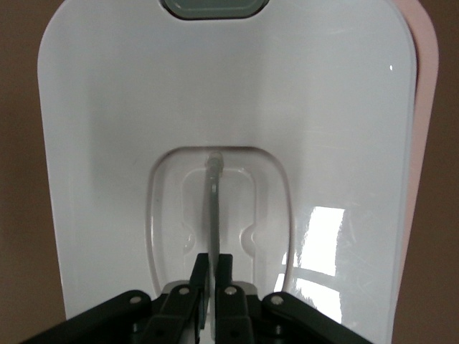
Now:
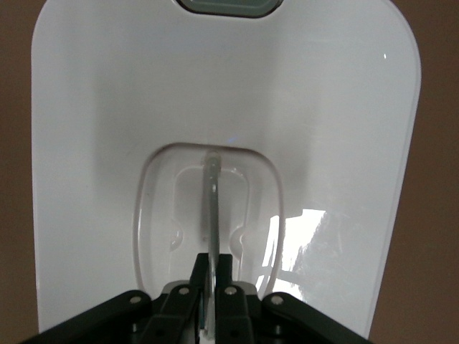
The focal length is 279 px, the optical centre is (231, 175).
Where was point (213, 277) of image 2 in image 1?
moved
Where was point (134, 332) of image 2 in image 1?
on the gripper
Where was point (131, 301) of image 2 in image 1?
on the gripper
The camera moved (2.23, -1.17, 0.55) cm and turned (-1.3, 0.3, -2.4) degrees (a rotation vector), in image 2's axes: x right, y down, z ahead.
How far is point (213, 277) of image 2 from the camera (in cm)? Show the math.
In image 1: it moved, so can't triangulate
Estimated depth ~ 15.1 cm
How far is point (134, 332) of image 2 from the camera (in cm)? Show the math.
In image 1: it moves with the camera, so can't triangulate
Estimated depth ~ 10.7 cm
